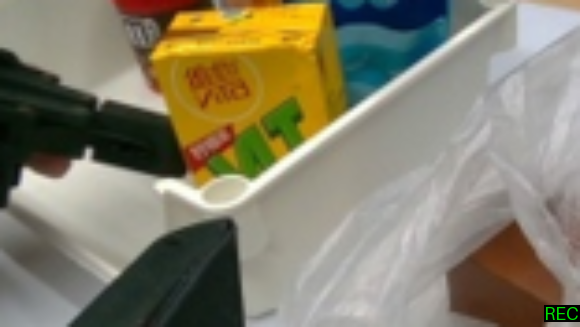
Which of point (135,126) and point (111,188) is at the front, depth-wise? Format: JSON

{"value": "point (135,126)"}

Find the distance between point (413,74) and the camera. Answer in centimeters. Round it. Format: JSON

{"value_cm": 27}

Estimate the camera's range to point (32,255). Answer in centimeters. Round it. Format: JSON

{"value_cm": 36}

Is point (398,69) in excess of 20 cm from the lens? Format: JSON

{"value": true}

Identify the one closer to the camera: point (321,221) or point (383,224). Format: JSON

{"value": "point (383,224)"}

